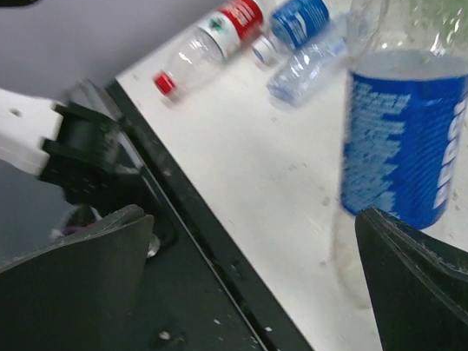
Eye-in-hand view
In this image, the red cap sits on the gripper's left.
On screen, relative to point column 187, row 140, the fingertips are lower.
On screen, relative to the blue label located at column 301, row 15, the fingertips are lower.
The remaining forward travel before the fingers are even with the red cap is 0.37 metres.
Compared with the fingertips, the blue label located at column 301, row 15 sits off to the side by 0.06 metres to the right.
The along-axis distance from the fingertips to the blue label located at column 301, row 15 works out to 0.42 metres.
